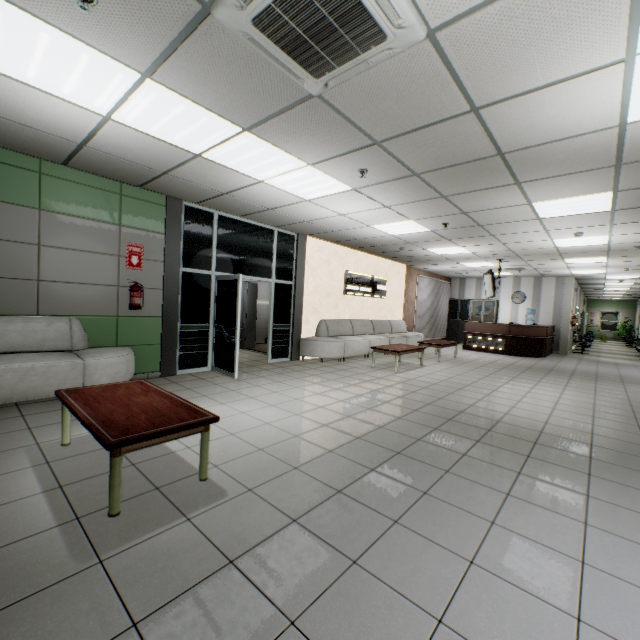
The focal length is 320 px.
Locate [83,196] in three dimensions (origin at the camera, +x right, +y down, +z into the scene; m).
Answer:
(-3.59, -1.87, 4.86)

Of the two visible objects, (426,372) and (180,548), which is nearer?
(180,548)

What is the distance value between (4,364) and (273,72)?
168 inches

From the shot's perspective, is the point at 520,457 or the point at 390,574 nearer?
the point at 390,574

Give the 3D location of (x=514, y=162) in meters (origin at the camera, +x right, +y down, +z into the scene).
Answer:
(2.29, -1.86, 3.77)

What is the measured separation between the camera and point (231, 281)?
621 cm

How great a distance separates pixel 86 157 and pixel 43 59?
203cm

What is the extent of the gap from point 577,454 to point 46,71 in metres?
6.29

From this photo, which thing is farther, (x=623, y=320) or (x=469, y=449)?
(x=623, y=320)

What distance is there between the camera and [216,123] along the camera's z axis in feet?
10.8

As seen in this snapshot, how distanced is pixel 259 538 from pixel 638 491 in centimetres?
330

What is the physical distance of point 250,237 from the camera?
23.7 ft

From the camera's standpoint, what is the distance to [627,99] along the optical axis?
262 cm

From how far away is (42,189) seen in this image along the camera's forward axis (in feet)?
14.8

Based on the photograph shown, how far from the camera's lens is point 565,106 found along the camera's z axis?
2729 millimetres

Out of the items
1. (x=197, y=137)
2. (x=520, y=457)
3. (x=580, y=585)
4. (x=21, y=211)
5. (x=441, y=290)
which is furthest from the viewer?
(x=441, y=290)

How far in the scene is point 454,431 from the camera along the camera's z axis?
13.2ft

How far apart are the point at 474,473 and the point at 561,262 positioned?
10.1 metres

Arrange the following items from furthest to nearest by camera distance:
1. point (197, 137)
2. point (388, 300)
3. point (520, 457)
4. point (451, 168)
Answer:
point (388, 300) → point (451, 168) → point (197, 137) → point (520, 457)

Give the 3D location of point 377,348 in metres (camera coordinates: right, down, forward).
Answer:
(1.41, 0.70, 7.86)

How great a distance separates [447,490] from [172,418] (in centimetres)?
232

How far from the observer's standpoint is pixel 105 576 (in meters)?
1.68

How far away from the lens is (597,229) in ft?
20.7
